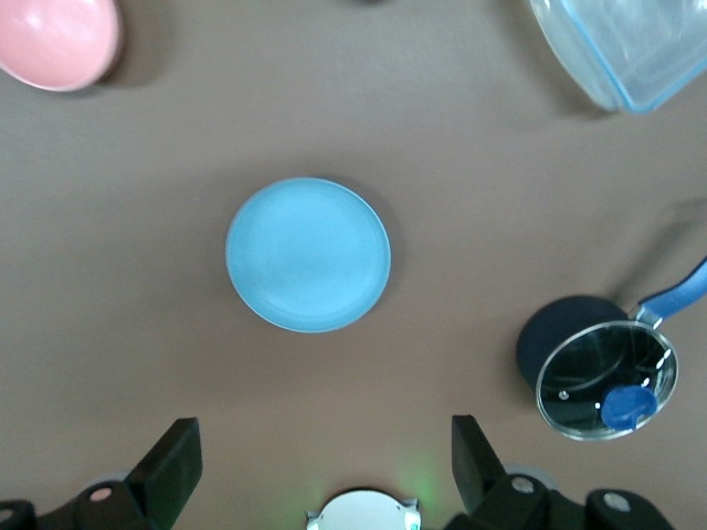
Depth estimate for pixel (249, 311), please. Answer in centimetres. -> 57.2
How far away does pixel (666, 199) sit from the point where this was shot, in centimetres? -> 52.3
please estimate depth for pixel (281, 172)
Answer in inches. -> 20.0
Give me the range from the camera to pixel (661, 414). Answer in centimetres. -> 63.8
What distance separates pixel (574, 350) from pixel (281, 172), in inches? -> 17.0
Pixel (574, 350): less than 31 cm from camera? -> no
